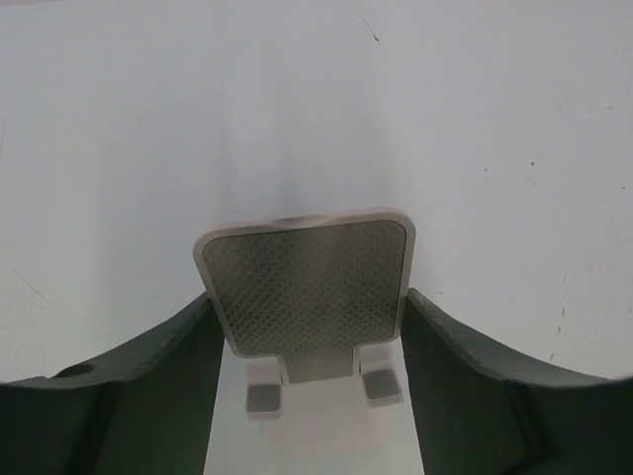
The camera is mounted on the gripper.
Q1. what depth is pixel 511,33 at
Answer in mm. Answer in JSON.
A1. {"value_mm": 257}

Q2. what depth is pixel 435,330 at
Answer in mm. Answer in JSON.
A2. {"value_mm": 99}

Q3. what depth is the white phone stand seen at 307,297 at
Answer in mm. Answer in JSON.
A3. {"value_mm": 129}

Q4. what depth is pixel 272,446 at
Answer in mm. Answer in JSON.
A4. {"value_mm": 199}

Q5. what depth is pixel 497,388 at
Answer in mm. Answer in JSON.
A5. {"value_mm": 64}

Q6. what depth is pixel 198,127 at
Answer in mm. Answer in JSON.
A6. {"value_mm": 245}

